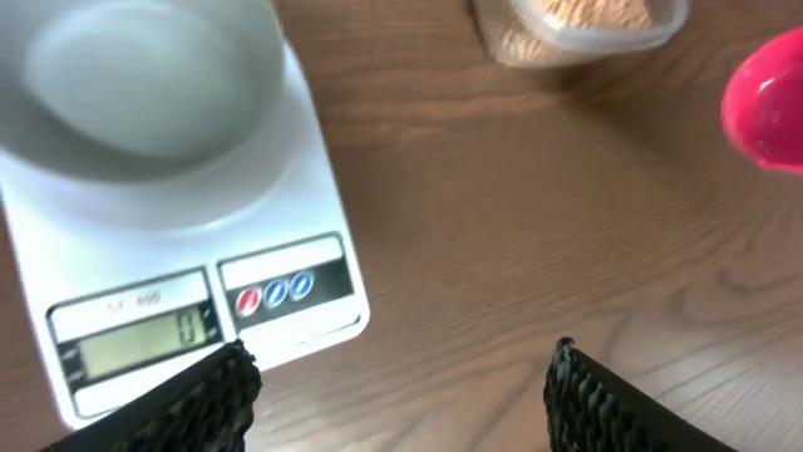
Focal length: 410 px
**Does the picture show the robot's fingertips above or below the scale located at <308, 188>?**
below

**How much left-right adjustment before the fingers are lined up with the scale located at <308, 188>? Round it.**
left by 2 inches

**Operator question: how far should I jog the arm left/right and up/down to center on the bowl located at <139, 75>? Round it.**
left by 5 inches; up by 2 inches

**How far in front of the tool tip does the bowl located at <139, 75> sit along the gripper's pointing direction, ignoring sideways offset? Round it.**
5 inches

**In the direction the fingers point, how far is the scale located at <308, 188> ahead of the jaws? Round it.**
6 inches

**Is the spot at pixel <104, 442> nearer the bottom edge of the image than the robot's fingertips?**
yes

